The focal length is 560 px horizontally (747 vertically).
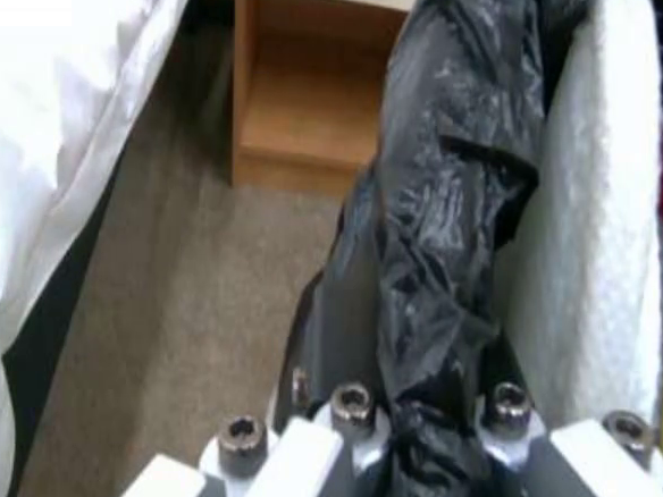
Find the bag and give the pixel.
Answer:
(434,237)

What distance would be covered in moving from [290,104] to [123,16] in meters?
0.582

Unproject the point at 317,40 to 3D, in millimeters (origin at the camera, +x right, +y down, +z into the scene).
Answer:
(-26, -297, 1062)

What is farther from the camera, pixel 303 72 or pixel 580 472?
pixel 303 72

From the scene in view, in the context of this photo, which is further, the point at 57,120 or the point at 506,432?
the point at 57,120

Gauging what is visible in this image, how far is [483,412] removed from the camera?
10.0 centimetres

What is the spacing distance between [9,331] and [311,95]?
726mm

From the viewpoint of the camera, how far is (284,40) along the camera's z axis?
1.047 m

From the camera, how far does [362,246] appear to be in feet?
0.383

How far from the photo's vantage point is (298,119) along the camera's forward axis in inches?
36.80

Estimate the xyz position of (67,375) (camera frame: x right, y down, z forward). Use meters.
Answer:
(-0.331, 0.119, 0.700)

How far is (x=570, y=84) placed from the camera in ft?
0.407

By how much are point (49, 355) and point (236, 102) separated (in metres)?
0.449

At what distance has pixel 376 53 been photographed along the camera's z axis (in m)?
1.067

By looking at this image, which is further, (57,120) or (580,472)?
(57,120)

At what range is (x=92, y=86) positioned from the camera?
331 mm

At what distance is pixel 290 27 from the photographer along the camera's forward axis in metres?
1.059

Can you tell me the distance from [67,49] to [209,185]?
0.621m
